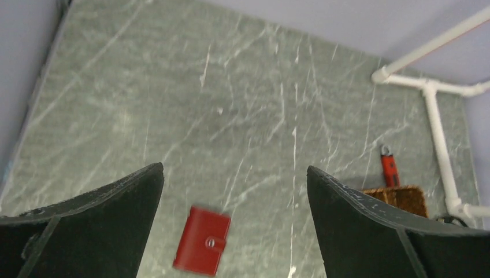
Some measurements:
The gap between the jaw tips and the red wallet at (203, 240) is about 0.336 meters.
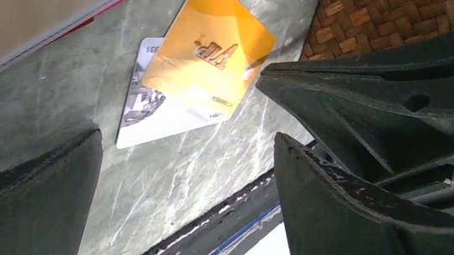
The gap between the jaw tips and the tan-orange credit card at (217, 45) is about 0.053 meters.
